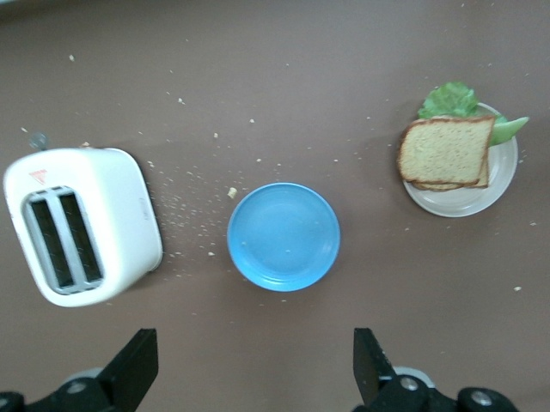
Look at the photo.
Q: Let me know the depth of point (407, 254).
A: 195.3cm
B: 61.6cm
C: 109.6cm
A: B: 61.6cm
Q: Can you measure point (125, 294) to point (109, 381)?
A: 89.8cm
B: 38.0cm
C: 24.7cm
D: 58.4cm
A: D: 58.4cm
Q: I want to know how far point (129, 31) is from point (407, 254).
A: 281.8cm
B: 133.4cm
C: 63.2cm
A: C: 63.2cm
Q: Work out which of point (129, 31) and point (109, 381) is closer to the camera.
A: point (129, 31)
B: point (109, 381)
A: B: point (109, 381)
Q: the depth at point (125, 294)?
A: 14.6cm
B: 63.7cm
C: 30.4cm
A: B: 63.7cm
